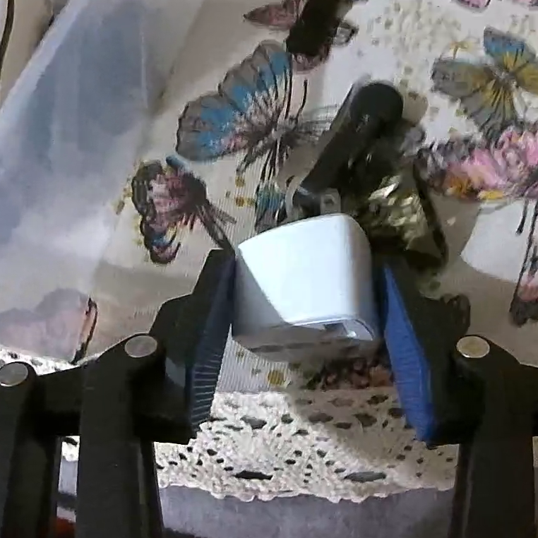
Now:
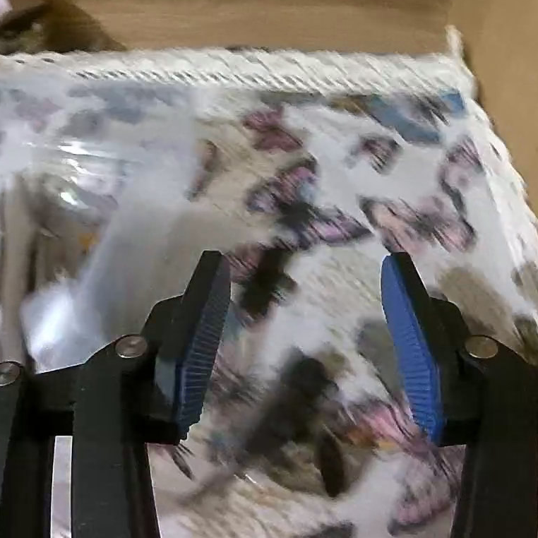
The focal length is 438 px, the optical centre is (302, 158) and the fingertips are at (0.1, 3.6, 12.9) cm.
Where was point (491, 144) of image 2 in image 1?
out of view
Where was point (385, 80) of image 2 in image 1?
out of view
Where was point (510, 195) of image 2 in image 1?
out of view
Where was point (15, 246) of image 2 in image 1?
[25, 23]
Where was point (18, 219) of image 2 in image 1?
out of view
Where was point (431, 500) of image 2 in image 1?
out of view
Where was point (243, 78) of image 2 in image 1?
out of view
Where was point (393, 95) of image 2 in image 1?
out of view
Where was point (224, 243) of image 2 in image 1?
out of view
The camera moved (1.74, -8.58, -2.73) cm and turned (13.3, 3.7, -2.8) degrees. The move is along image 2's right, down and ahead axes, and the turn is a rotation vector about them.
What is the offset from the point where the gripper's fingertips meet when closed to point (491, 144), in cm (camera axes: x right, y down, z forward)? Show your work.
Match in image 1: out of view, so can't triangulate
Estimated depth ≈ 27.9 cm
Right of the camera ≈ 12.9 cm
Down from the camera ≈ -1.0 cm
From the fingertips = (right, down, depth) - fingertips = (12.9, -1.0, 27.9) - (0.1, 3.6, 12.9) = (12.8, -4.6, 15.0) cm
If I closed now, would that point be between the fingertips? no
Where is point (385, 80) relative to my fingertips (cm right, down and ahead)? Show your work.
Match in image 1: out of view, so can't triangulate
Estimated depth ≈ 36.6 cm
Right of the camera ≈ 7.1 cm
Down from the camera ≈ -6.8 cm
From the fingertips = (right, down, depth) - fingertips = (7.1, -6.8, 36.6) - (0.1, 3.6, 12.9) = (7.0, -10.4, 23.7) cm
If I closed now, would that point be between the fingertips? no
